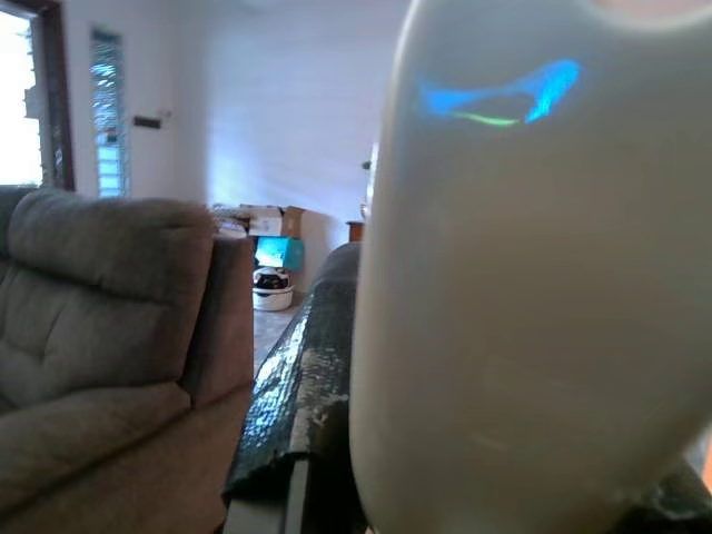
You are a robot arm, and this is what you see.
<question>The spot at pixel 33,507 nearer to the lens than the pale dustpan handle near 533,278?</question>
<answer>no</answer>
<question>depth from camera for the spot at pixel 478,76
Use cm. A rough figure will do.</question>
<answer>6 cm</answer>
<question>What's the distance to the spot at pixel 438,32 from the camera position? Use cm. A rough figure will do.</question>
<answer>6 cm</answer>
